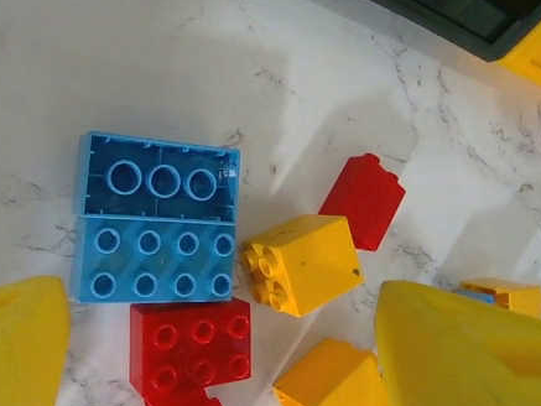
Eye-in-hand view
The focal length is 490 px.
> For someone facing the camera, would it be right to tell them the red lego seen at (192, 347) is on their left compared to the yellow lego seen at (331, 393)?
no
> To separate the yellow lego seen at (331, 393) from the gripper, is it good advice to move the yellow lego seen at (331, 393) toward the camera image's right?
yes
